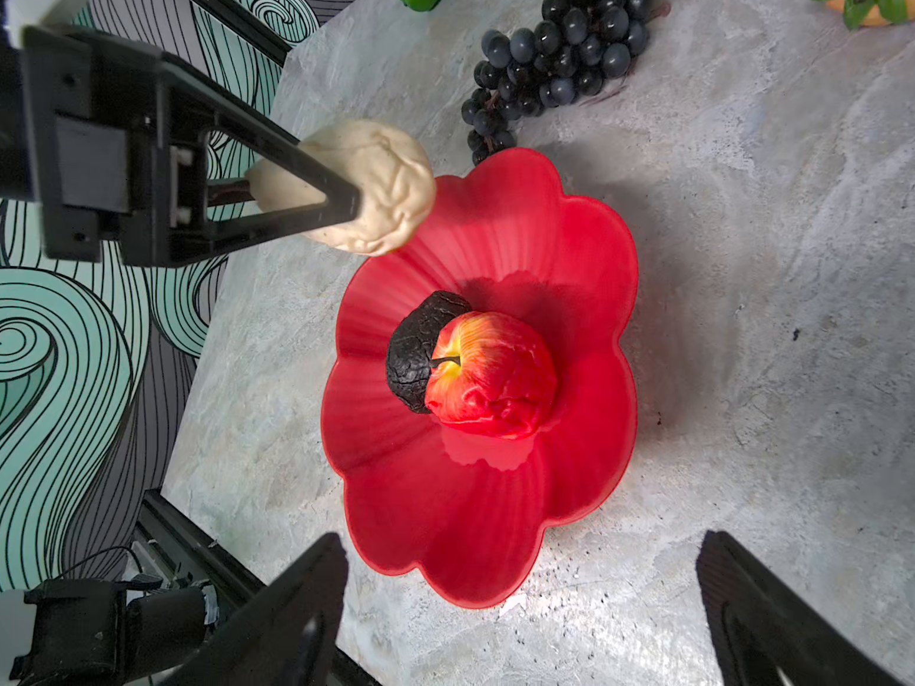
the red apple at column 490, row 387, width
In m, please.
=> ~0.073 meters.
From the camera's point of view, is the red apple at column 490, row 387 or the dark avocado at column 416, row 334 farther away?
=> The dark avocado.
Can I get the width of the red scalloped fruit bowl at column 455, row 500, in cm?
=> ~23.8 centimeters.
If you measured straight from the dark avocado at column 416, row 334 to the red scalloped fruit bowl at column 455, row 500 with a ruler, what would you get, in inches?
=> ~4.1 inches.
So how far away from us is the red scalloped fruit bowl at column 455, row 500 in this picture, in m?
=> ~0.254 meters.
